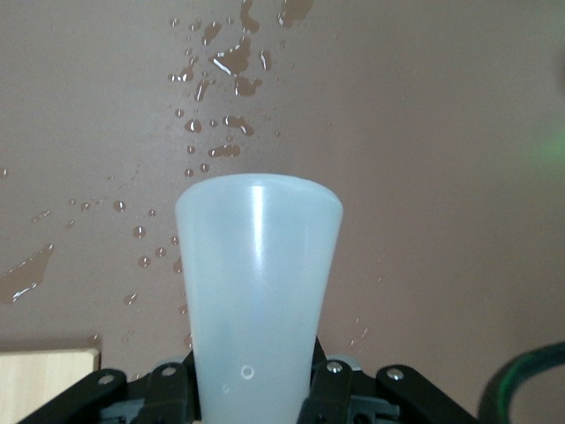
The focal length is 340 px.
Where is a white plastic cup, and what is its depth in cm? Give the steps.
Pixel: (258, 233)
Edge pixels: (187, 299), (322, 299)
Size in the image = 322 − 187 = 135 px
Physical size ≈ 5.0 cm
Depth = focal length × physical size / size in the image = 340 × 5.0 / 135 = 12.6 cm
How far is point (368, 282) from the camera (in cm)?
36.6
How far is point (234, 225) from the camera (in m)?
0.118
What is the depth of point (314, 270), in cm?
12.4
